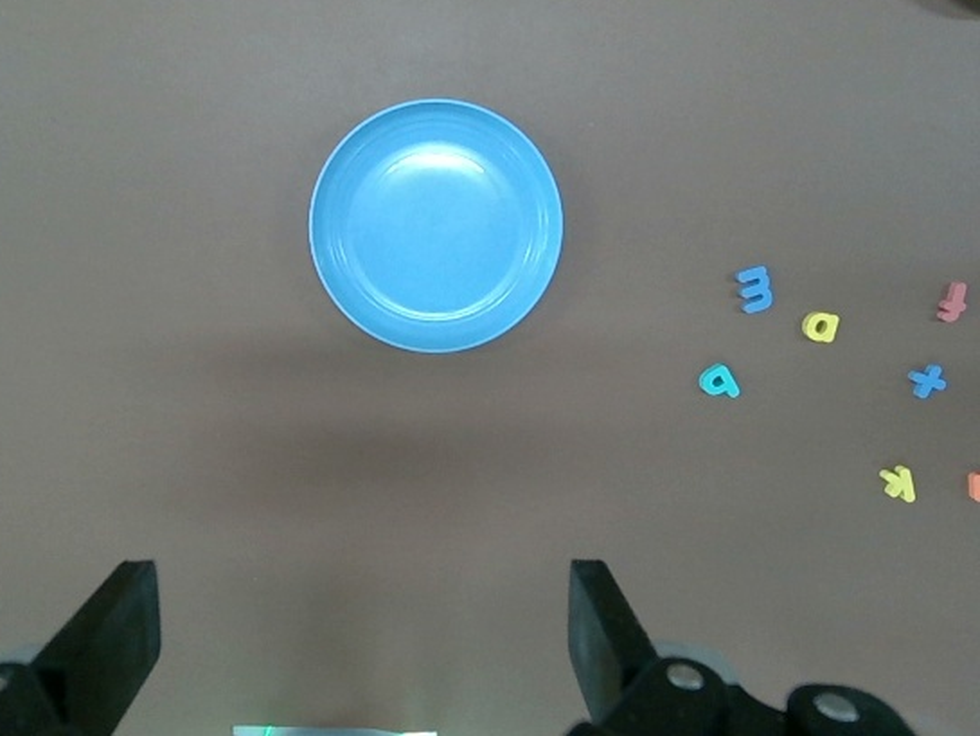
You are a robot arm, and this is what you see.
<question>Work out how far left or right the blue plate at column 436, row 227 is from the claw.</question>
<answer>Right by 3.0 cm.</answer>
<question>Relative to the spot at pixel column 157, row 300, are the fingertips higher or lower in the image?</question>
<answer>Lower.</answer>
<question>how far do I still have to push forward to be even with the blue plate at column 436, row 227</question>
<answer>40.9 cm.</answer>
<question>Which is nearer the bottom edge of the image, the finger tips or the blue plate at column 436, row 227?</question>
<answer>The finger tips.</answer>
